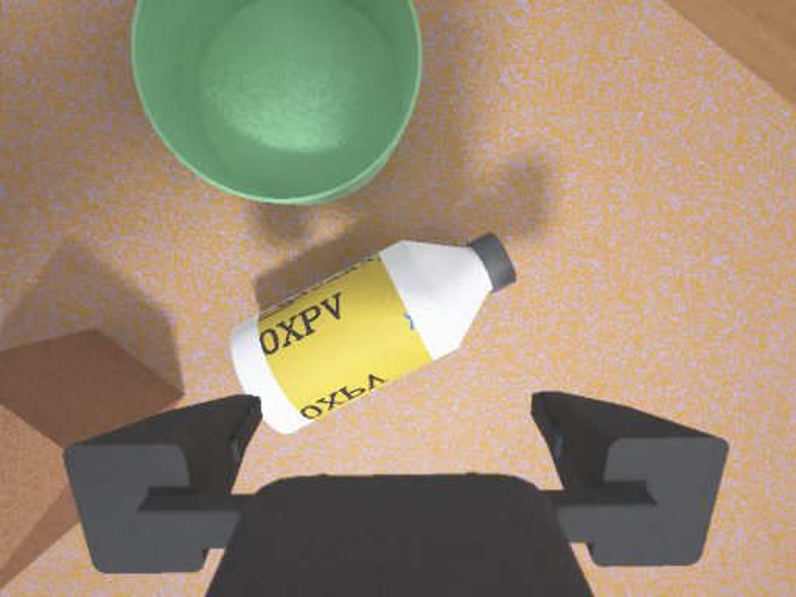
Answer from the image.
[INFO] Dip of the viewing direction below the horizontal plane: 84°
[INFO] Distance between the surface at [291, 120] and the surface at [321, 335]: 13 cm
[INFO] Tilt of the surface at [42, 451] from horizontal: 0°
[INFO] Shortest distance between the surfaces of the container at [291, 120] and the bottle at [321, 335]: 3 cm
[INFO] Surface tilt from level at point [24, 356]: 90°
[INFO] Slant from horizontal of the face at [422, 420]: 0°
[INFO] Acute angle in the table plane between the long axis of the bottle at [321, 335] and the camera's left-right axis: 27°
